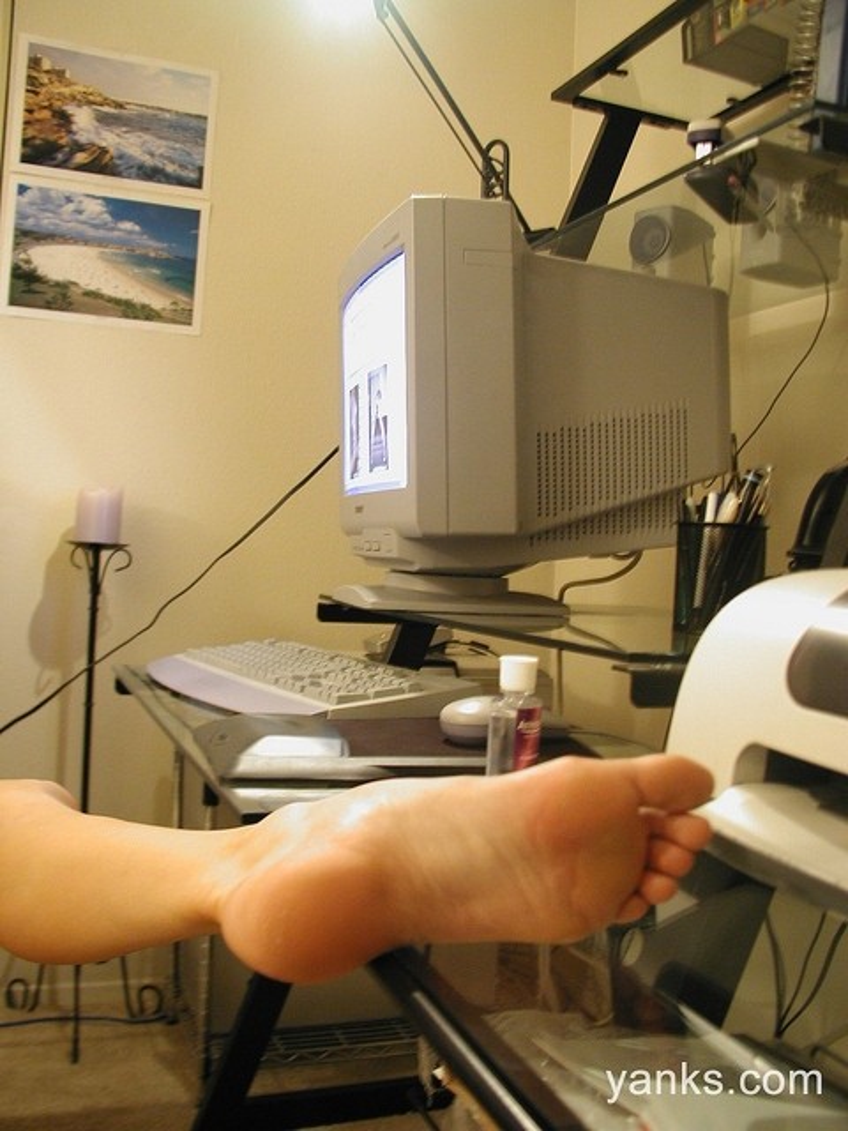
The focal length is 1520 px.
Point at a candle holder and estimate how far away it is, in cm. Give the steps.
Position in the image: (96, 576)
Edges: (75, 1061), (96, 545)
Size in pixels = √((96 − 75)² + (1061 − 545)²) = 516 px
Actual size ≈ 71.1 cm
Distance from the camera = focal length × actual size / size in pixels = 1520 × 71.1 / 516 = 209.4 cm
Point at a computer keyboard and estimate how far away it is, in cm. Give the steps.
Position in the image: (302, 683)
Edges: (147, 668), (476, 693)
Size in pixels = √((476 − 147)² + (693 − 668)²) = 330 px
Actual size ≈ 33.1 cm
Distance from the camera = focal length × actual size / size in pixels = 1520 × 33.1 / 330 = 152.5 cm
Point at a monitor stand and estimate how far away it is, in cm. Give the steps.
Position in the image: (451, 598)
Edges: (336, 589), (566, 607)
Size in pixels = √((566 − 336)² + (607 − 589)²) = 231 px
Actual size ≈ 24.9 cm
Distance from the camera = focal length × actual size / size in pixels = 1520 × 24.9 / 231 = 163.8 cm
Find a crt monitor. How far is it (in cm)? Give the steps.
Position in the image: (514, 405)
Edges: (341, 462), (726, 338)
Size in pixels = √((726 − 341)² + (462 − 338)²) = 404 px
Actual size ≈ 42.5 cm
Distance from the camera = focal length × actual size / size in pixels = 1520 × 42.5 / 404 = 159.9 cm
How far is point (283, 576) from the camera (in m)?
2.20
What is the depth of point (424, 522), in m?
1.55
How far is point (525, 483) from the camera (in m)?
1.57
